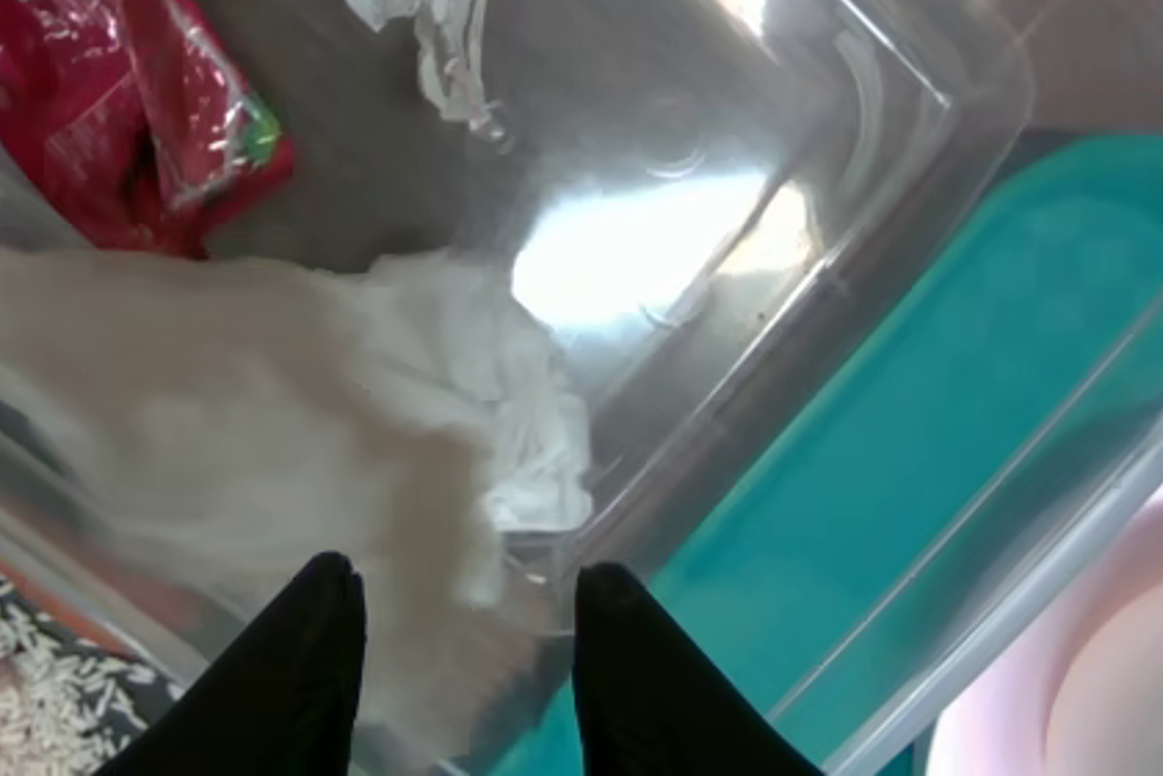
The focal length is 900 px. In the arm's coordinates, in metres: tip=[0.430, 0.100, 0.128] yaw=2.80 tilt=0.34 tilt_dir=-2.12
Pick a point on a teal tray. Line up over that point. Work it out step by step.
Teal tray: pixel (1067, 249)
Where the gripper would land: (431, 364)
Error right in the image ≈ 0.161 m
Error up in the image ≈ 0.028 m
Image right, in the arm's axes = (cos(yaw), sin(yaw)) = (cos(2.80), sin(2.80)) = (-0.942, 0.335)
Image up, in the arm's axes = (-sin(yaw), cos(yaw)) = (-0.335, -0.942)
Move = error right × image right + error up × image up = 0.161 × (-0.942, 0.335) + 0.028 × (-0.335, -0.942) = (-0.161, 0.028) m
New position = tip + move = (0.430, 0.100) + (-0.161, 0.028) = (0.269, 0.128) m
Distance to move = √((-0.161)² + 0.028²) = 0.163 m
Lined up before moving (within 0.02 m)? 0.163 ≥ 0.02, so no
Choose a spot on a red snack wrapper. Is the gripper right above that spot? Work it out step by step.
Red snack wrapper: pixel (133, 128)
Where the gripper would land: (431, 364)
Error right in the image ≈ -0.062 m
Error up in the image ≈ 0.053 m
Image right, in the arm's axes = (cos(yaw), sin(yaw)) = (cos(2.80), sin(2.80)) = (-0.942, 0.335)
Image up, in the arm's axes = (-sin(yaw), cos(yaw)) = (-0.335, -0.942)
Move = error right × image right + error up × image up = -0.062 × (-0.942, 0.335) + 0.053 × (-0.335, -0.942) = (0.041, -0.071) m
New position = tip + move = (0.430, 0.100) + (0.041, -0.071) = (0.471, 0.029) m
Distance to move = √(0.041² + (-0.071)²) = 0.082 m
Lined up (within 0.02 m)? 0.082 ≥ 0.02, so no
